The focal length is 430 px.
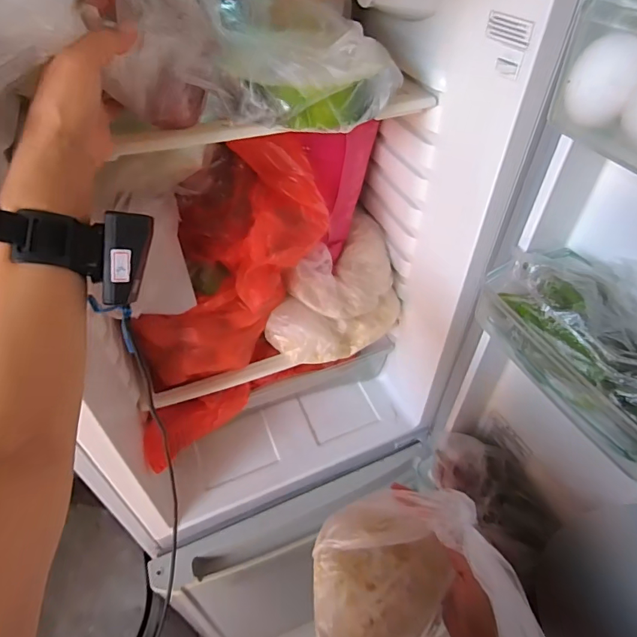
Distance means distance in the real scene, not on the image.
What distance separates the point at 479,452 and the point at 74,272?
52.7cm

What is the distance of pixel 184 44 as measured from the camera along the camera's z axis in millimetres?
355

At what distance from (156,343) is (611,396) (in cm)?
51.8

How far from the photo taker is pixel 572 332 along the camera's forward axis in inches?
12.21

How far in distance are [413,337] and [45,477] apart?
21.69 inches

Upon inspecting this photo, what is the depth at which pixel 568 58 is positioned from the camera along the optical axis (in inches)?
9.84

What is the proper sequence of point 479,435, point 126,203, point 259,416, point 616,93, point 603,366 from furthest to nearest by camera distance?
point 259,416
point 479,435
point 126,203
point 603,366
point 616,93

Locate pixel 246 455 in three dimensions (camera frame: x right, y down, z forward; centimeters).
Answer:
(-12.3, 23.9, 79.6)

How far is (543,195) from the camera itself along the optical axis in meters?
0.347

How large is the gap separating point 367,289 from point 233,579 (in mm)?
945

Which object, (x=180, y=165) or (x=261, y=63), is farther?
(x=180, y=165)

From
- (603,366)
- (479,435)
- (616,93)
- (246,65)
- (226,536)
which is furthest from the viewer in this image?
(226,536)

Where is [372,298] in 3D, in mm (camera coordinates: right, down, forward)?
(83, -32, 643)

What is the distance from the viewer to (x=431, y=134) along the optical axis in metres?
0.500

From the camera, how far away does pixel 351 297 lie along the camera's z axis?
2.094ft

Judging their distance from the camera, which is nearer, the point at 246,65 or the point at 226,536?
the point at 246,65

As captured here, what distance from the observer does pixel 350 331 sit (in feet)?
2.205

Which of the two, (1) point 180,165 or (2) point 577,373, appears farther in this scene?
(1) point 180,165

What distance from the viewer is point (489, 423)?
2.061ft

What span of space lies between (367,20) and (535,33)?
0.239 metres

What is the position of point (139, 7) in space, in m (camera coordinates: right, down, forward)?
(-0.148, -0.261, 0.354)

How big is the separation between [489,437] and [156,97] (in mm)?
600

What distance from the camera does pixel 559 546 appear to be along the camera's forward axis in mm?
537
